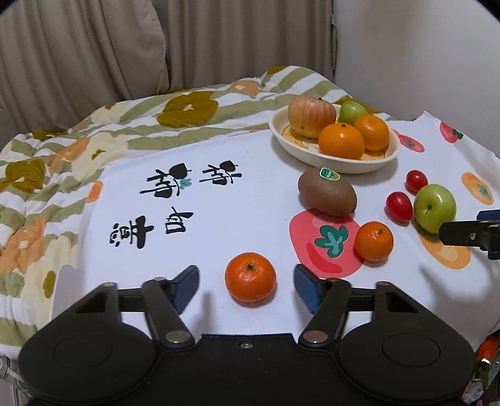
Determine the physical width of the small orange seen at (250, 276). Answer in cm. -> Approximately 3.8 cm.
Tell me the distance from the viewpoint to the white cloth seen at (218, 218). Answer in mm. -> I'd say 241 mm.
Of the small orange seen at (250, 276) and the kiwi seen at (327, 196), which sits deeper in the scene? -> It would be the kiwi.
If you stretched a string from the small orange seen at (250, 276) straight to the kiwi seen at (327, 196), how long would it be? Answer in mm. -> Best guess: 109 mm.
